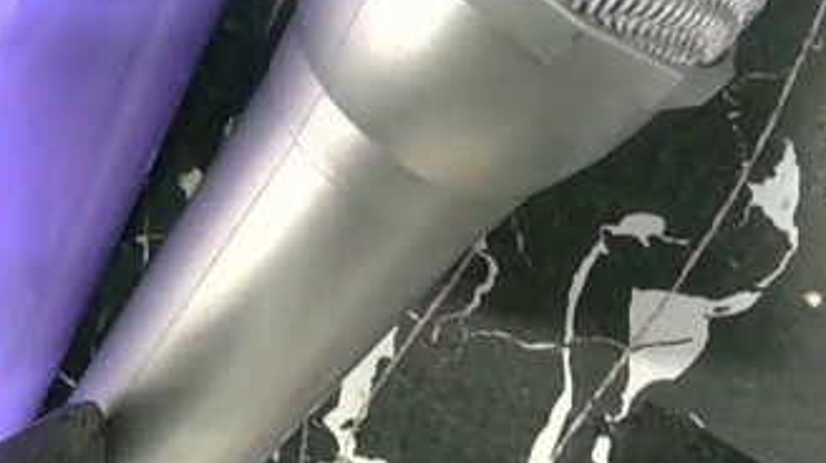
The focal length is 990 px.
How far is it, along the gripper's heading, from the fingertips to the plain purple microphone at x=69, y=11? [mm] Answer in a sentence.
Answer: Counting only the direction the gripper points, the plain purple microphone at x=69, y=11 is ahead of the jaw tips by 19 millimetres.
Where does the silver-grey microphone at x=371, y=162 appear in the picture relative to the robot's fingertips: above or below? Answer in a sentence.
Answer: The silver-grey microphone at x=371, y=162 appears above the robot's fingertips in the picture.
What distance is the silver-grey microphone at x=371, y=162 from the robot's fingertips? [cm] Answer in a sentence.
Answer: Measured at the fingertips, my distance to the silver-grey microphone at x=371, y=162 is 5.0 centimetres.
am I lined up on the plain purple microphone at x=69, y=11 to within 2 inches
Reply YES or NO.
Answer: NO
